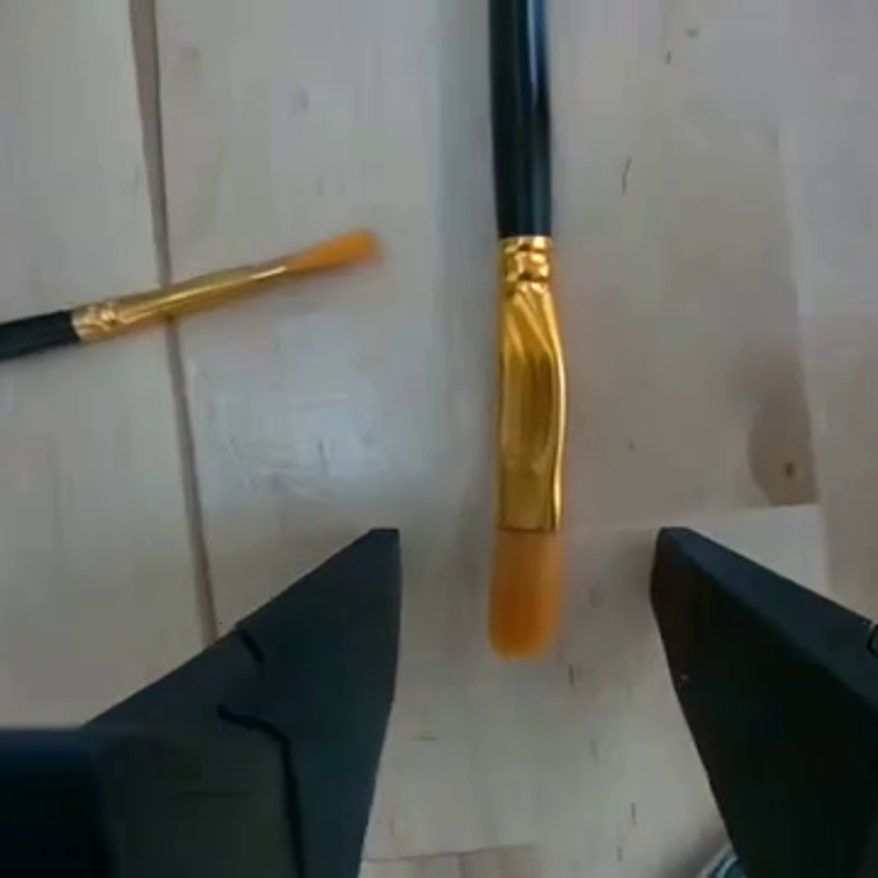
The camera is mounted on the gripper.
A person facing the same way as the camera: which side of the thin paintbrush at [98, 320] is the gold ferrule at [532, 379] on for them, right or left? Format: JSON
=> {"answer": "right"}
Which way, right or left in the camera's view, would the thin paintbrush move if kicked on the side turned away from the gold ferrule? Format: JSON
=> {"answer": "right"}
